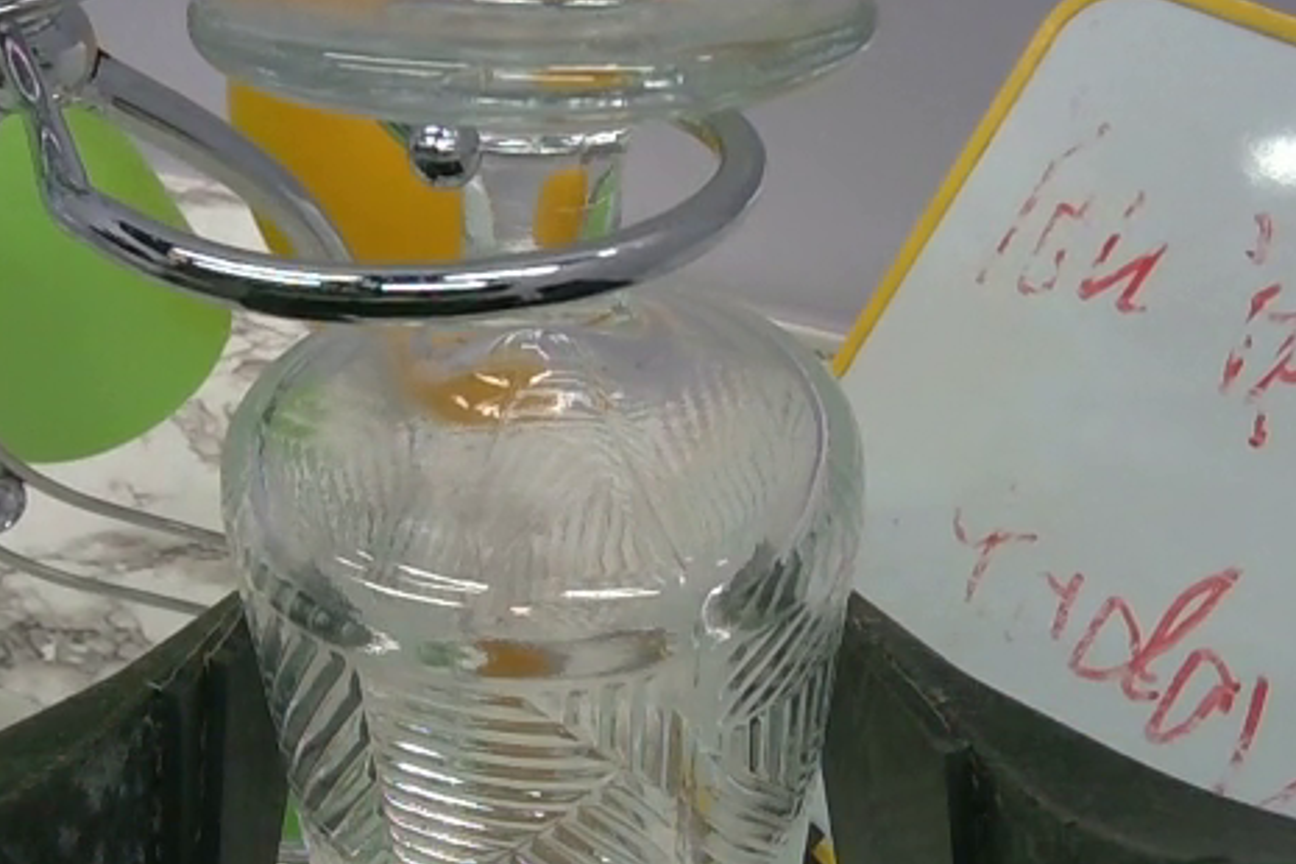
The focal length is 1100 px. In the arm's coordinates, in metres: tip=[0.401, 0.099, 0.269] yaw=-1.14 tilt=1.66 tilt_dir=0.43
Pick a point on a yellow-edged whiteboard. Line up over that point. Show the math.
Yellow-edged whiteboard: pixel (1199, 438)
Where the gripper would land: (553, 616)
Error right in the picture ~ 0.168 m
Error up in the picture ~ 0.123 m
Picture right, in the arm's axes = (cos(yaw), sin(yaw)) = (cos(-1.14), sin(-1.14)) = (0.418, -0.909)
Picture up, in the arm's axes = (-sin(yaw), cos(yaw)) = (0.909, 0.418)
Move = error right * picture right + error up * picture up = 0.168 * (0.418, -0.909) + 0.123 * (0.909, 0.418) = (0.182, -0.101) m
Goal = tip + move = (0.401, 0.099) + (0.182, -0.101) = (0.583, -0.002) m
Length of the move = sqrt(0.182**2 + (-0.101)**2) = 0.208 m
Lined up to begin with (within 0.02 m)? 0.208 >= 0.02, so no
